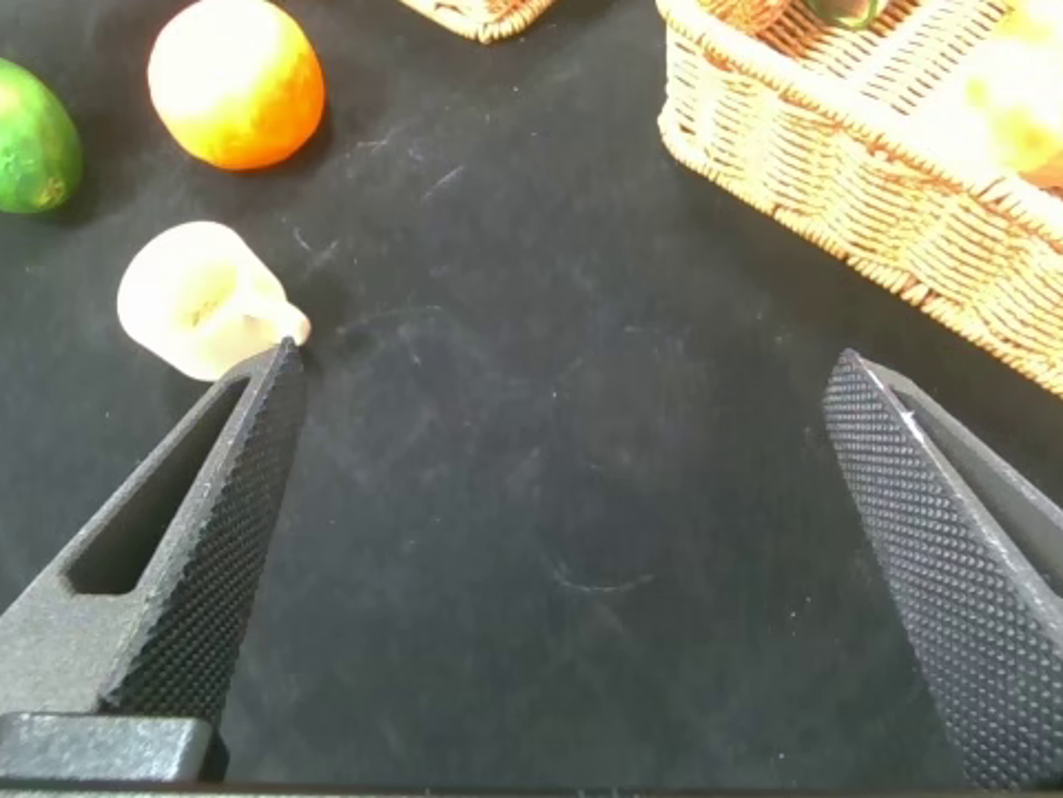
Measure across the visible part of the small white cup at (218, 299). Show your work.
True size ≈ 5.3 cm
Edges: (157, 356), (260, 261)
Size in pixels = √((260 - 157)² + (356 - 261)²) = 140 px
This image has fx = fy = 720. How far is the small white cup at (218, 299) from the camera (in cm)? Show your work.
Depth = focal length · true size / size in pixels = 720 · 5.3 / 140 = 27.3 cm
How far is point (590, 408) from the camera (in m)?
0.263
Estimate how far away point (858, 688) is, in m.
0.215
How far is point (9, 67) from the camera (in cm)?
33.1
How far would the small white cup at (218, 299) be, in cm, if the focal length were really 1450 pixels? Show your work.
Depth = focal length · true size / size in pixels = 1450 · 5.3 / 140 = 54.9 cm
